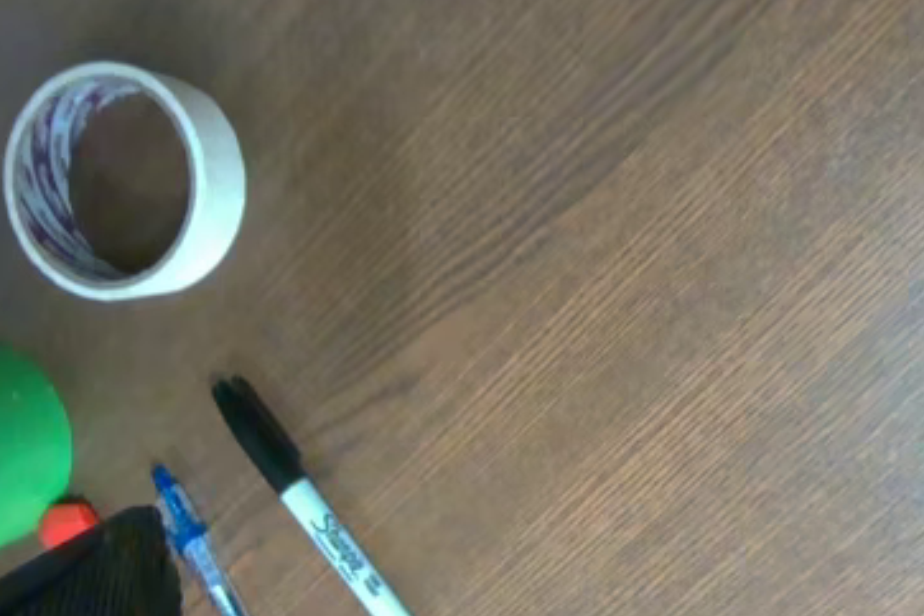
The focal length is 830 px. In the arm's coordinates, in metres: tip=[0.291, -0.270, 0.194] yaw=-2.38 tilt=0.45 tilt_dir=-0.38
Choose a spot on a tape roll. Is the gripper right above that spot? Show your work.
Tape roll: pixel (70, 98)
Spot straight below the gripper: (688, 333)
Gap right in the picture ≈ -0.240 m
Gap up in the picture ≈ 0.086 m
Picture right, in the arm's axes = (cos(yaw), sin(yaw)) = (cos(-2.38), sin(-2.38)) = (-0.724, -0.690)
Picture up, in the arm's axes = (-sin(yaw), cos(yaw)) = (0.690, -0.724)
Move = gap right × picture right + gap up × picture up = -0.240 × (-0.724, -0.690) + 0.086 × (0.690, -0.724) = (0.233, 0.103) m
New position = tip + move = (0.291, -0.270) + (0.233, 0.103) = (0.524, -0.167) m
Distance to move = √(0.233² + 0.103²) = 0.255 m
Lined up (within 0.02 m)? 0.255 ≥ 0.02, so no
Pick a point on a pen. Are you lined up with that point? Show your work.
Pen: pixel (258, 431)
Spot straight below the gripper: (688, 333)
Gap right in the picture ≈ -0.167 m
Gap up in the picture ≈ -0.044 m
Picture right, in the arm's axes = (cos(yaw), sin(yaw)) = (cos(-2.38), sin(-2.38)) = (-0.724, -0.690)
Picture up, in the arm's axes = (-sin(yaw), cos(yaw)) = (0.690, -0.724)
Move = gap right × picture right + gap up × picture up = -0.167 × (-0.724, -0.690) + (-0.044) × (0.690, -0.724) = (0.091, 0.147) m
New position = tip + move = (0.291, -0.270) + (0.091, 0.147) = (0.382, -0.123) m
Distance to move = √(0.091² + 0.147²) = 0.173 m
Lined up (within 0.02 m)? 0.173 ≥ 0.02, so no
